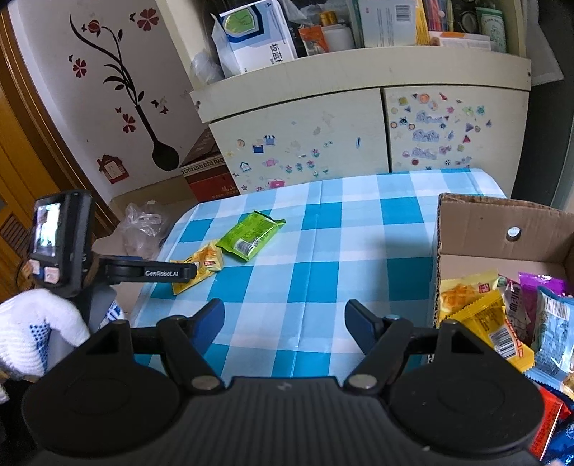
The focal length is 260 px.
Operator: Tell me the distance from the viewpoint to the cardboard box at (477, 222). Answer in millimetres. Roughly is fine. Leave out the unit.
Robot: 216
Operator: Tell me the distance from the viewpoint to the point at (342, 335). Answer in millimetres. Roughly is fine. Leave out the unit.
Robot: 245
Operator: Tell me the distance from the viewpoint to the point at (323, 235). Answer in millimetres. Roughly is fine. Leave out the unit.
Robot: 346
Operator: Tell me the distance from the viewpoint to the point at (111, 153). Answer in millimetres. Roughly is fine. Leave out the unit.
Robot: 990
Operator: Tell me the distance from the viewpoint to the point at (500, 344). Answer in millimetres. Roughly is fine. Leave out the unit.
Robot: 126
Operator: Tell me the distance from the viewpoint to the point at (215, 447). Answer in millimetres. Roughly is fine. Leave out the unit.
Robot: 36
